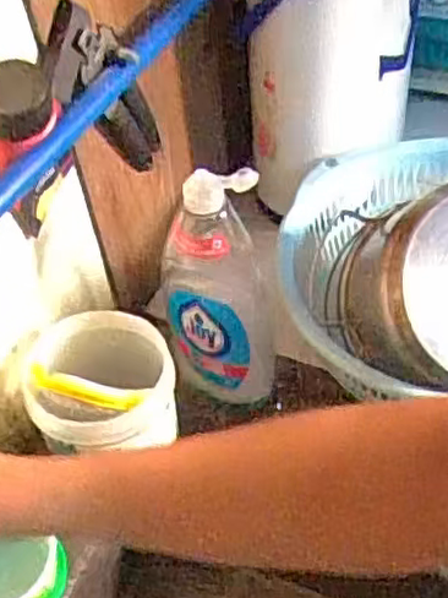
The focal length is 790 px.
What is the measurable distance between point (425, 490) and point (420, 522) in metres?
0.01

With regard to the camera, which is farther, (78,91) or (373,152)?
(373,152)

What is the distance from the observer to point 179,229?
0.63 metres

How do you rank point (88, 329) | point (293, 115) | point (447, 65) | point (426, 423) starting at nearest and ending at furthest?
point (426, 423)
point (88, 329)
point (293, 115)
point (447, 65)

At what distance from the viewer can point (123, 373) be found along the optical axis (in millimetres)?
688

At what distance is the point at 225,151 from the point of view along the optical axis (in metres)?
0.91

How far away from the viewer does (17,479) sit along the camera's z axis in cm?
36.9

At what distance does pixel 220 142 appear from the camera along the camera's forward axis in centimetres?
89.1

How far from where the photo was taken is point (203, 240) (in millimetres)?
613

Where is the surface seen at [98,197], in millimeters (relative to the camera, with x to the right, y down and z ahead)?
(-115, -92, 741)

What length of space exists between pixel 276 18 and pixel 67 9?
215 mm

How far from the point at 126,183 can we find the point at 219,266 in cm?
18.2

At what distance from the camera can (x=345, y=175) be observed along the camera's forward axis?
0.81 m

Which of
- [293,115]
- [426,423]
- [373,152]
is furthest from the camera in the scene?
[293,115]

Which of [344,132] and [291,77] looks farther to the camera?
[344,132]

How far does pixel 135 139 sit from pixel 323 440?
459mm

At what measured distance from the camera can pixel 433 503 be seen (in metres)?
0.34

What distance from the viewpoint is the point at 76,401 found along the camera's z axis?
59.9 centimetres

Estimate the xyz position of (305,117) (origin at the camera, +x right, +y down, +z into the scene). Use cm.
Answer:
(9.2, -20.4, 91.2)

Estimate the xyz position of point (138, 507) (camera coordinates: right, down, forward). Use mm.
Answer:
(-40, 99, 365)

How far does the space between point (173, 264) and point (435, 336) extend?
0.709 ft

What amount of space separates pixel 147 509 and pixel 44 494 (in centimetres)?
4.9
